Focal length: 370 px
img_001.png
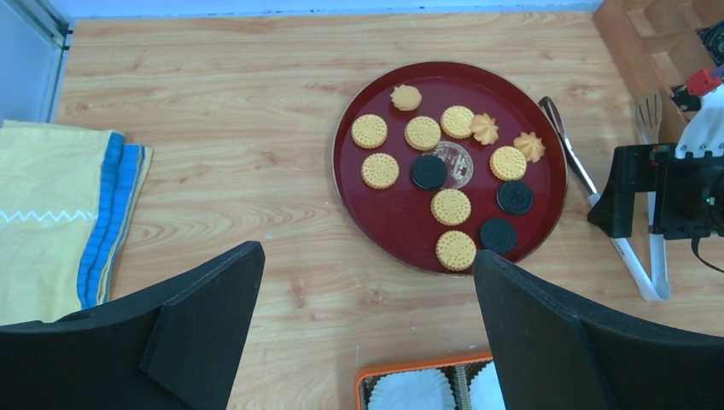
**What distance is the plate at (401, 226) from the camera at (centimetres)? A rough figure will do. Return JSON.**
{"result_cm": 46}

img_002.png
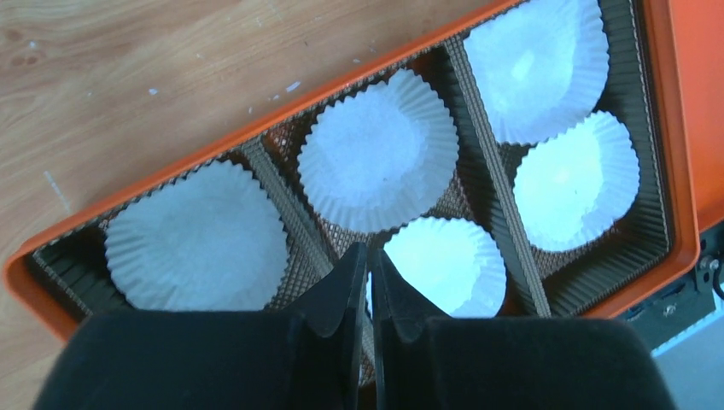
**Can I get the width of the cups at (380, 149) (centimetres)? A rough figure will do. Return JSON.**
{"result_cm": 9}

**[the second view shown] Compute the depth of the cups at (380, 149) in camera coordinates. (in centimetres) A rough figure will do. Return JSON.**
{"result_cm": 21}

